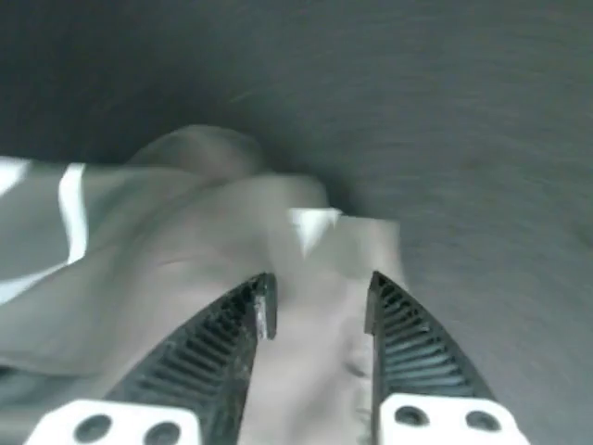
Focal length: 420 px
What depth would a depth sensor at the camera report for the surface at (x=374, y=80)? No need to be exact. Estimated at 6 inches.
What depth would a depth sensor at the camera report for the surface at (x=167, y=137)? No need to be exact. Estimated at 6 inches.
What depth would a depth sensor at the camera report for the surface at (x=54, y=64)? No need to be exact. Estimated at 6 inches.
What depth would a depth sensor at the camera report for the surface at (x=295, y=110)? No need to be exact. Estimated at 6 inches.
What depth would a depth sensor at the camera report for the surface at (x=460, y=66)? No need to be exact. Estimated at 6 inches.
